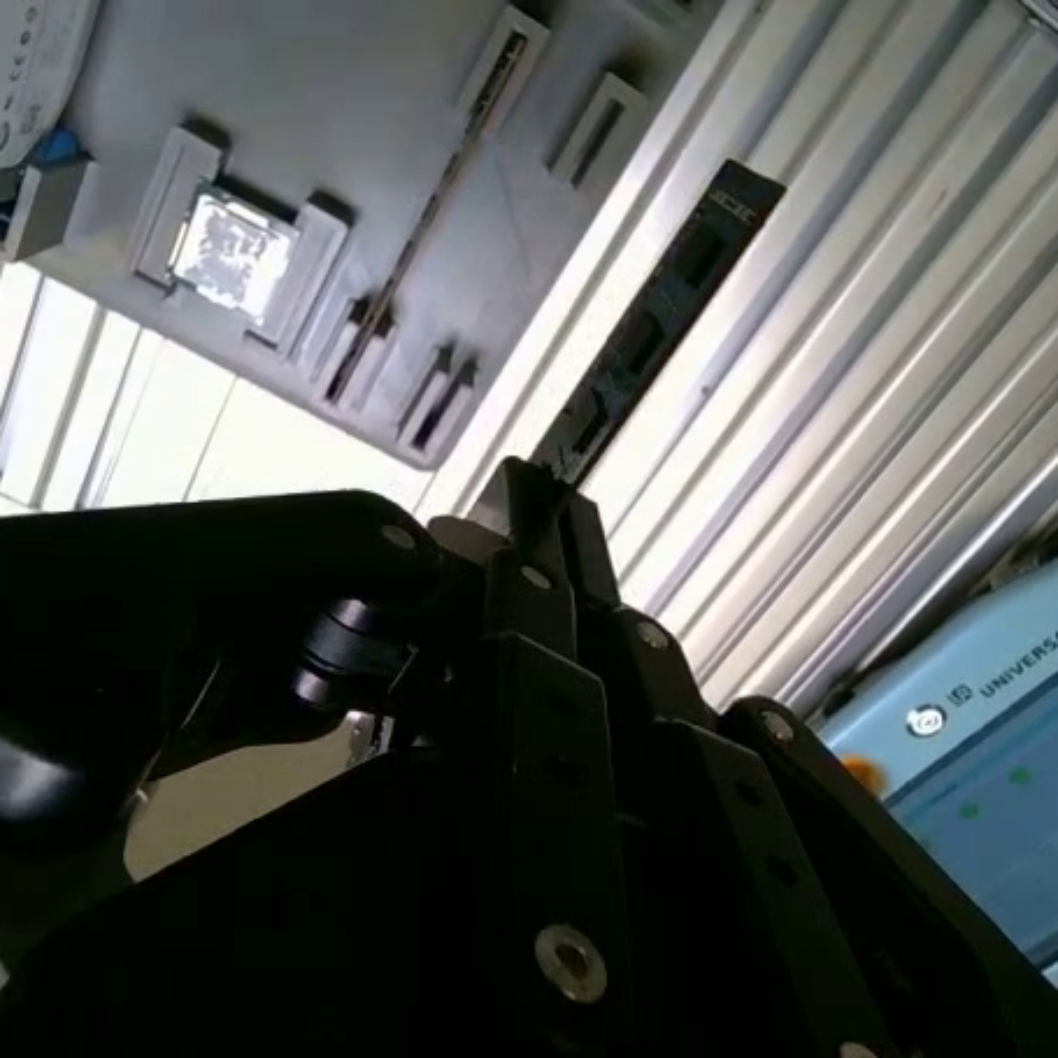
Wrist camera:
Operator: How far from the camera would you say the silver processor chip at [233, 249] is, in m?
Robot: It's 0.315 m away.
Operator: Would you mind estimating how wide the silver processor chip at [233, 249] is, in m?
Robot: Just about 0.037 m.
